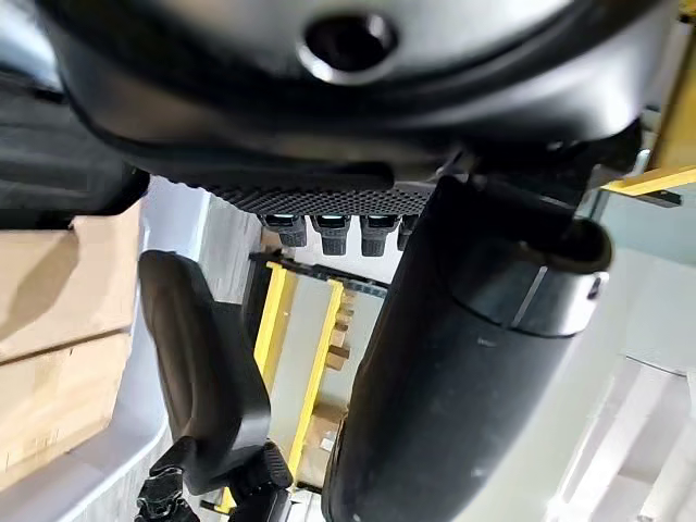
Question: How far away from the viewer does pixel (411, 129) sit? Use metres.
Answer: ~0.049 metres

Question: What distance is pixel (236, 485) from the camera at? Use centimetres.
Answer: ~30.7 centimetres

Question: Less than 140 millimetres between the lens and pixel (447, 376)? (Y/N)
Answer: Y

